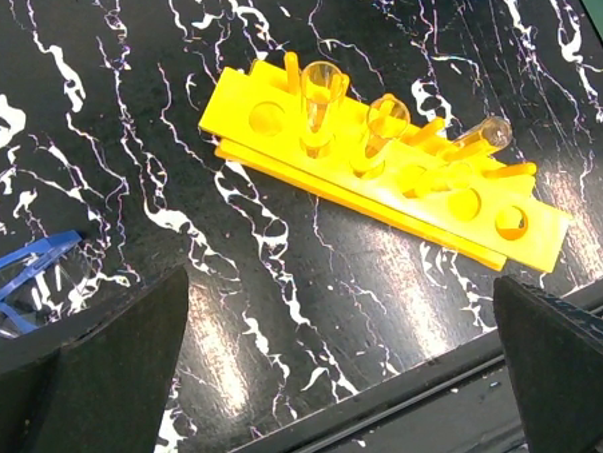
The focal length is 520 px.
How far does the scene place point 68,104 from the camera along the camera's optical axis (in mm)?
397

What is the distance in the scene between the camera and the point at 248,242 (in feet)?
1.294

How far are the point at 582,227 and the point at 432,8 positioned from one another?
0.212 m

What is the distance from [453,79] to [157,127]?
23.1 centimetres

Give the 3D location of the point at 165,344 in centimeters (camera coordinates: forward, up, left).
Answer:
(13.2, -2.9, 3.3)

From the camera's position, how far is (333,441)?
392 millimetres

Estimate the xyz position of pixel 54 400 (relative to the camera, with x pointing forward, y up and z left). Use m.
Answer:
(0.083, -0.026, 0.037)

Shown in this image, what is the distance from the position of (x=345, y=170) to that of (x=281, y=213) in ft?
0.328

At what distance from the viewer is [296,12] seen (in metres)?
0.400

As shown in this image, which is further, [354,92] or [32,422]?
[354,92]

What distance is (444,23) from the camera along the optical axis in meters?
0.401

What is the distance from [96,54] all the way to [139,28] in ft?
0.120

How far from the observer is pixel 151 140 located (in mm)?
396

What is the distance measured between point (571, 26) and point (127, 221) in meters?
0.382

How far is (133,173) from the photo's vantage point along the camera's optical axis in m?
0.396

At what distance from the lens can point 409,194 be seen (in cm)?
30.7

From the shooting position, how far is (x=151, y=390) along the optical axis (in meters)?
0.123

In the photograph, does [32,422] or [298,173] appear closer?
[32,422]

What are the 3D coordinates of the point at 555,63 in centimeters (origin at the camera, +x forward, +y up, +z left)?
(40.1, 13.2, -20.6)

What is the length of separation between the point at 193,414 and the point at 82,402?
319 mm

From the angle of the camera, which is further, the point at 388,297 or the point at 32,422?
the point at 388,297
